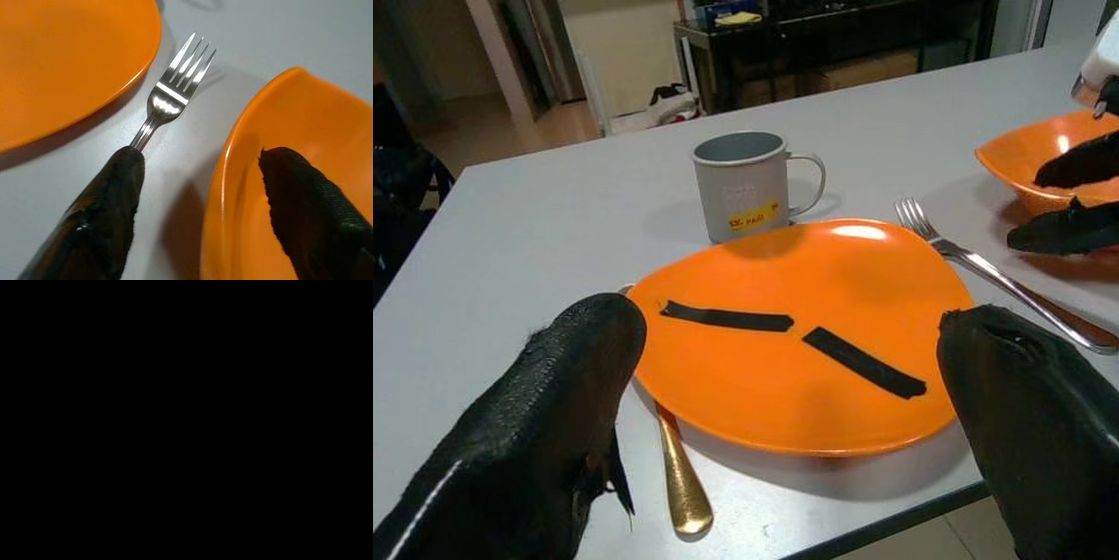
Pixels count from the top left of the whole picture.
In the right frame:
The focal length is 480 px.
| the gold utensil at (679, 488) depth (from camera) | 9.0 in |
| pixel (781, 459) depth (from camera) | 9.4 in |
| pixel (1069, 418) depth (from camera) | 2.5 in |
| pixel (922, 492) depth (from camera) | 8.4 in |
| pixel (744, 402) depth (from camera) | 10.3 in |
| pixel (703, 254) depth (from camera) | 14.8 in |
